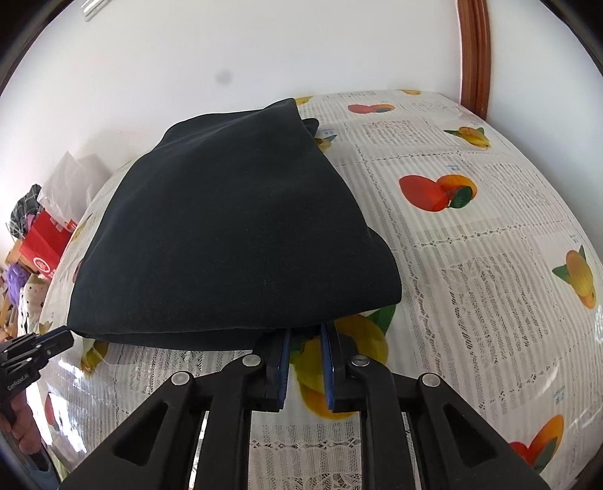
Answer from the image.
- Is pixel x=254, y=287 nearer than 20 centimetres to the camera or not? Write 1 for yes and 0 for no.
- 1
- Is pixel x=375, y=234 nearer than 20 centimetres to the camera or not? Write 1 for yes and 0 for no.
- 1
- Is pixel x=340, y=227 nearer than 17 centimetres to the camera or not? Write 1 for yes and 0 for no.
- 1
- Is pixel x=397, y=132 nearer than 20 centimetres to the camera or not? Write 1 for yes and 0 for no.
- 0
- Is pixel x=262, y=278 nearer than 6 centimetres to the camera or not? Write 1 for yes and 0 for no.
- 0
